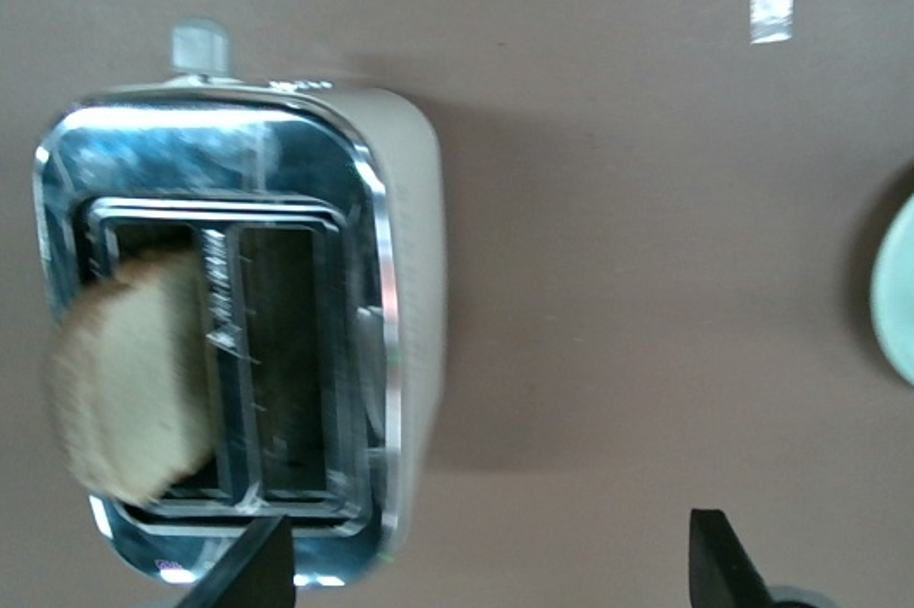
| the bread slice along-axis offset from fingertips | 11.1 cm |
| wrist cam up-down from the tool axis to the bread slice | 0.4 cm up |
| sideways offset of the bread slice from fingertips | 15.8 cm left |
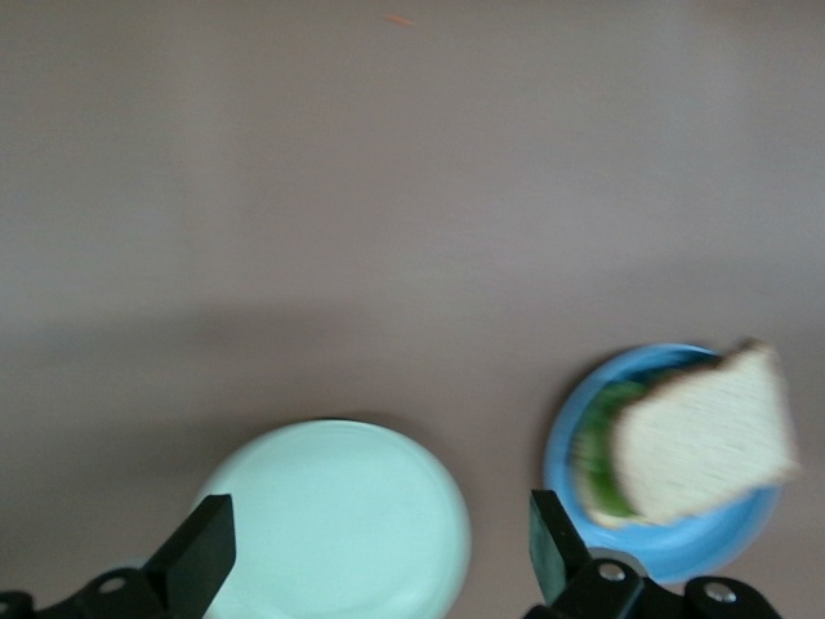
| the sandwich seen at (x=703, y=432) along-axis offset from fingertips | 21.2 cm |
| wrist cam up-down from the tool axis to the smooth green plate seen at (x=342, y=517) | 11.5 cm down |
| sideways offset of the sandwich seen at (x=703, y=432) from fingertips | 22.9 cm right |
